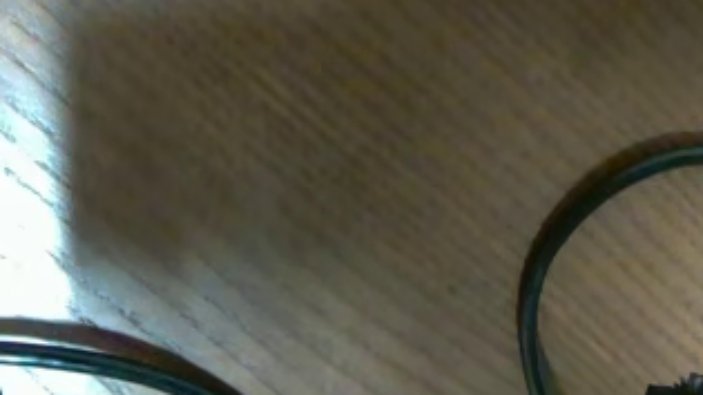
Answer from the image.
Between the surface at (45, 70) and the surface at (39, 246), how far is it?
36 mm
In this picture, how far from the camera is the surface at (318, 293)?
158 mm
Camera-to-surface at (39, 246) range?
145 mm
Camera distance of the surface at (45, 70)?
137 mm
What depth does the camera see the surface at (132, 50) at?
140 mm
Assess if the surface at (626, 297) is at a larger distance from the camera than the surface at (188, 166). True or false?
true
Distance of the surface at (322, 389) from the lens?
164 mm
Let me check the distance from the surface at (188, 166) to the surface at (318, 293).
39 mm
